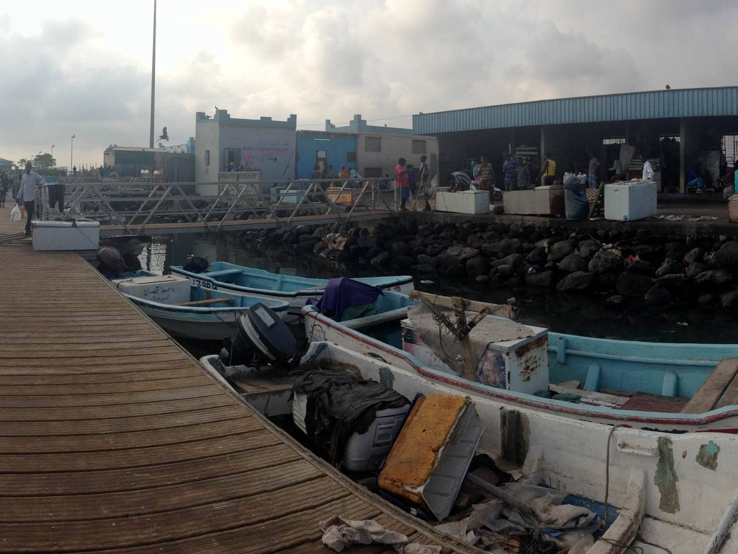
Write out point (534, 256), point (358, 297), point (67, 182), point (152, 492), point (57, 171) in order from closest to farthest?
point (152, 492) < point (358, 297) < point (534, 256) < point (67, 182) < point (57, 171)

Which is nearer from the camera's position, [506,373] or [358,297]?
[506,373]

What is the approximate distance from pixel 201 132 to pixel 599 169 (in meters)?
13.2

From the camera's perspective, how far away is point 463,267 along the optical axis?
23.5 metres

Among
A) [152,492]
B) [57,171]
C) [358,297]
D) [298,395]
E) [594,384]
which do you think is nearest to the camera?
[152,492]

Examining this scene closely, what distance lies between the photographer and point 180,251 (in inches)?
1285

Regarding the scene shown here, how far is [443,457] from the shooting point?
20.9 feet

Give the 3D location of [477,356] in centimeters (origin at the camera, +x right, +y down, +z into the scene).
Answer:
(99, 76, 932)

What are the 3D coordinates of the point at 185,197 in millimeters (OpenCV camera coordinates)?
(-4515, -1936, 22712)

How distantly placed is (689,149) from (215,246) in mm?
15849

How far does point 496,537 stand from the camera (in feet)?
19.2

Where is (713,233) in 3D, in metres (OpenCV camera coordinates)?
(6.93, -0.88, 20.85)

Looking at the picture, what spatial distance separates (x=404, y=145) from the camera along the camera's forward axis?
118 feet

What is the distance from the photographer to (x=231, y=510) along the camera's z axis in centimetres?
547

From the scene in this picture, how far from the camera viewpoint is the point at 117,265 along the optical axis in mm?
18309

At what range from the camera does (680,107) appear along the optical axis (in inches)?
1088

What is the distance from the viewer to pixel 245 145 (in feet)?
107

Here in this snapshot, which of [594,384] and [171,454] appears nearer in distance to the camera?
[171,454]

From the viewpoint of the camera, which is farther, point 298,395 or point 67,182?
point 67,182

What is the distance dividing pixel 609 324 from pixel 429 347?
8.82 metres

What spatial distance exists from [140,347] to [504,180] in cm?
2266

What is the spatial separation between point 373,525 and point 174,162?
31958 millimetres

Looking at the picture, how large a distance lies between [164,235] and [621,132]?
15311 millimetres
